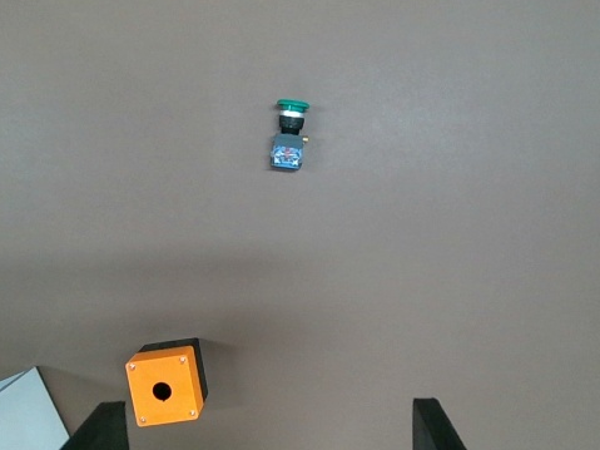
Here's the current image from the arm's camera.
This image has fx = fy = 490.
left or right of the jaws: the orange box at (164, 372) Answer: left
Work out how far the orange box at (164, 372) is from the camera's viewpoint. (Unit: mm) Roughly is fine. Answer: approximately 550 millimetres
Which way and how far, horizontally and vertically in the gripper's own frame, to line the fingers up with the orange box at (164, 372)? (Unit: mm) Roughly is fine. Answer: 142 millimetres left, 145 millimetres down
